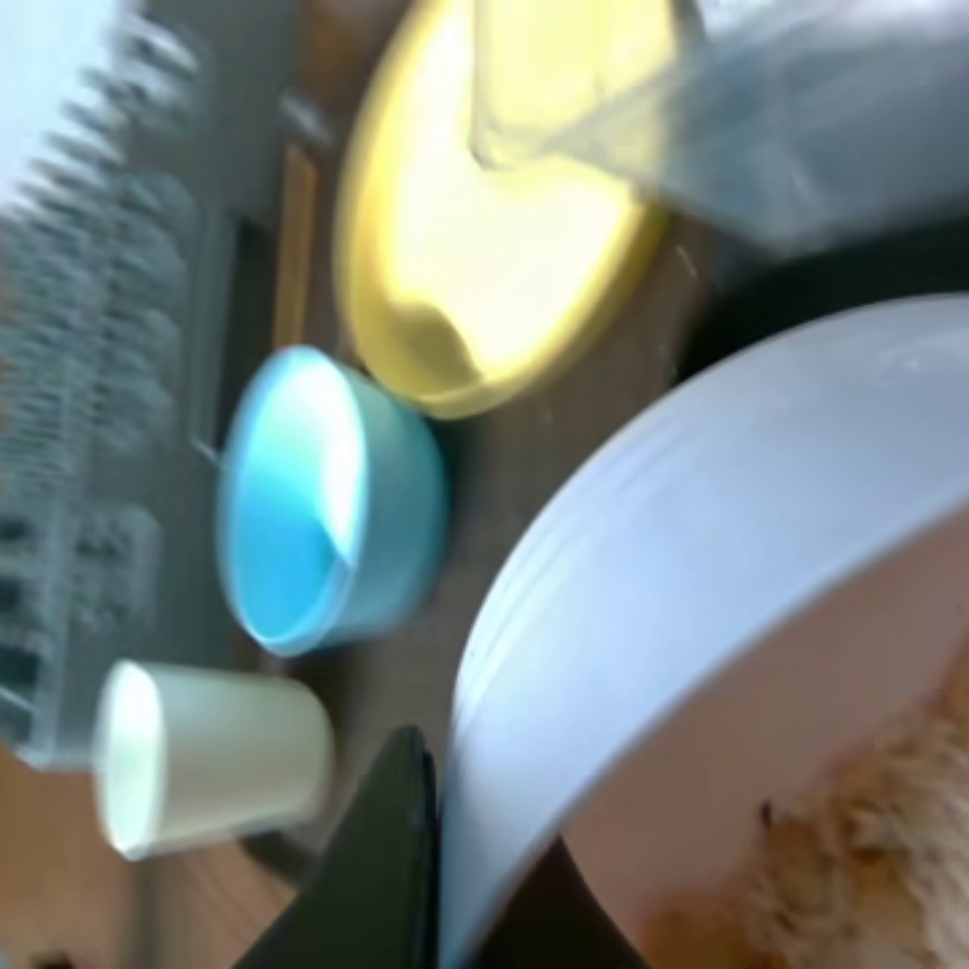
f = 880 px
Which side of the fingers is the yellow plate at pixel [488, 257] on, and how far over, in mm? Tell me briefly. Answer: 18 millimeters to the right or so.
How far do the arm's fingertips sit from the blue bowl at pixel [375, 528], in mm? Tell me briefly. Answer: I'd put it at 218 millimeters.
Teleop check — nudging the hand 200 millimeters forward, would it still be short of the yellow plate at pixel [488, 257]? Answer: yes
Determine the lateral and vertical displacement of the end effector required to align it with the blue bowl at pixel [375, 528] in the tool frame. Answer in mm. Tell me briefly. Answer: It's 23 millimeters to the left and 74 millimeters down.
